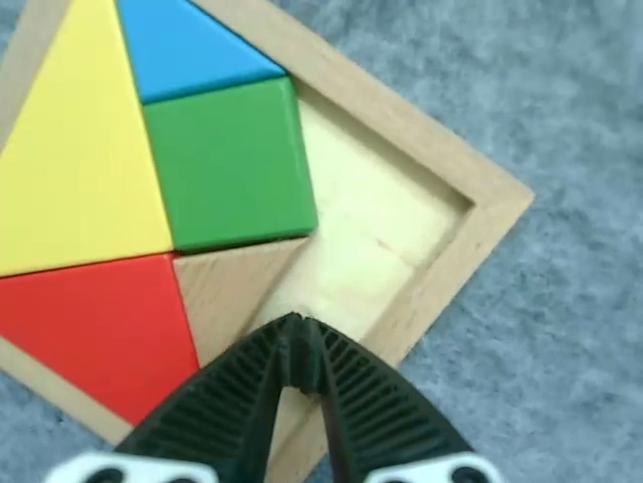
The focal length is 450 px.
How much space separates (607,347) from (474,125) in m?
0.062

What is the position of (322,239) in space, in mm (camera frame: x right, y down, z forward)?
(-3, -1, 115)

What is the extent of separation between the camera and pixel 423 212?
0.109 metres

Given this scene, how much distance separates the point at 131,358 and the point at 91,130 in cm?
6.1

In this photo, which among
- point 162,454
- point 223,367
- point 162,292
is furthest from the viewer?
point 162,292

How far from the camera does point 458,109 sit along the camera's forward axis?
0.332ft

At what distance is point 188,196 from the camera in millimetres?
111

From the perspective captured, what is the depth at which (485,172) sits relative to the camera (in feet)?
0.331

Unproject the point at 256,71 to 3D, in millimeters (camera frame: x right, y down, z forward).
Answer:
(-17, -38, 103)

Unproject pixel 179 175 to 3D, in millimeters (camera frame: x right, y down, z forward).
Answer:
(-37, -16, 110)

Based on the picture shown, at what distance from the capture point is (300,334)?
112 mm

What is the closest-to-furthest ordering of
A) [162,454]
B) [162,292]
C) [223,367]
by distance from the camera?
[162,454] < [223,367] < [162,292]

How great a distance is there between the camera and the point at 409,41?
0.100 m

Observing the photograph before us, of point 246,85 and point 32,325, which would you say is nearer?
point 246,85

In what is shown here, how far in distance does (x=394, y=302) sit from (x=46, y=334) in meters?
0.098

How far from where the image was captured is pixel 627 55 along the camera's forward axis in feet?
0.312

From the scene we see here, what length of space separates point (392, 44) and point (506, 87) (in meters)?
0.027

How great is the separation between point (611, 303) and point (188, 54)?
114 mm

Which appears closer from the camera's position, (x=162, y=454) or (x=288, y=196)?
(x=162, y=454)

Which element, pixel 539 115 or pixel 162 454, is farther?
pixel 539 115

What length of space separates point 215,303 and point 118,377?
38 millimetres

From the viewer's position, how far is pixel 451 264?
0.351 ft

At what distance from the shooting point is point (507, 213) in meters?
0.103
